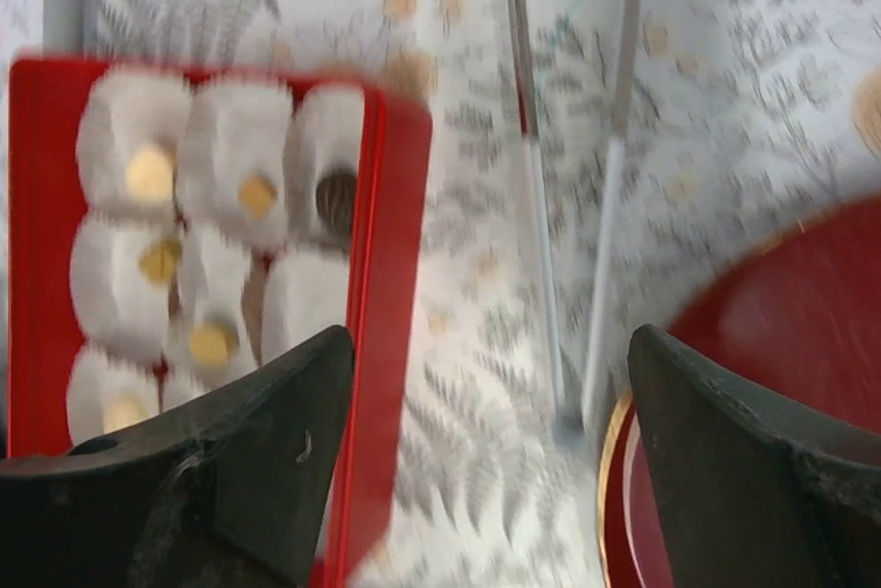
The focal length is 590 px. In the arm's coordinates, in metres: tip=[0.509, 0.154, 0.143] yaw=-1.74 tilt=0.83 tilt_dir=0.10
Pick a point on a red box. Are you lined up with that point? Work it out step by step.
Red box: pixel (50, 80)
Going straight down, the gripper lands at: (577, 278)
Offset right in the image ≈ -0.260 m
Offset up in the image ≈ 0.102 m
Image right, in the arm's axes = (cos(yaw), sin(yaw)) = (cos(-1.74), sin(-1.74)) = (-0.168, -0.986)
Image up, in the arm's axes = (-sin(yaw), cos(yaw)) = (0.986, -0.168)
Move = offset right × image right + offset up × image up = -0.260 × (-0.168, -0.986) + 0.102 × (0.986, -0.168) = (0.144, 0.239) m
New position = tip + move = (0.509, 0.154) + (0.144, 0.239) = (0.653, 0.393) m
Distance to move = √(0.144² + 0.239²) = 0.279 m
Lined up (within 0.02 m)? 0.279 ≥ 0.02, so no
